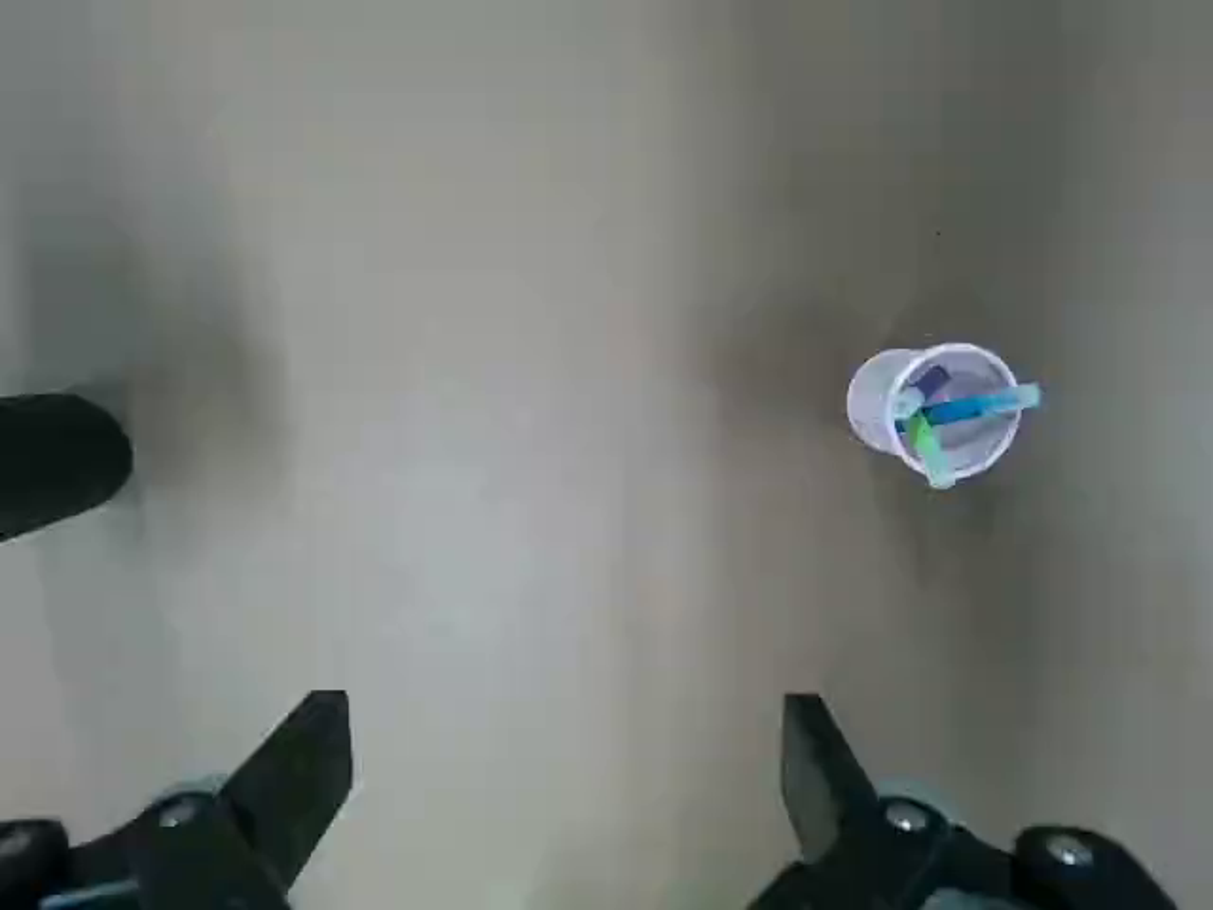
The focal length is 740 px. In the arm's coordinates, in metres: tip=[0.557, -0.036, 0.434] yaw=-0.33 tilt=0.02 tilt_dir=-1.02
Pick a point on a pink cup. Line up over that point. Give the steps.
Pink cup: pixel (933, 410)
Spot straight below the gripper: (598, 451)
Gap right in the image ~ 0.239 m
Gap up in the image ~ 0.035 m
Image right, in the arm's axes = (cos(yaw), sin(yaw)) = (cos(-0.33), sin(-0.33)) = (0.946, -0.324)
Image up, in the arm's axes = (-sin(yaw), cos(yaw)) = (0.324, 0.946)
Move = gap right * image right + gap up * image up = 0.239 * (0.946, -0.324) + 0.035 * (0.324, 0.946) = (0.237, -0.044) m
New position = tip + move = (0.557, -0.036) + (0.237, -0.044) = (0.794, -0.080) m
Distance to move = sqrt(0.237**2 + (-0.044)**2) = 0.241 m
Lined up before the move (within 0.02 m)? 0.241 >= 0.02, so no
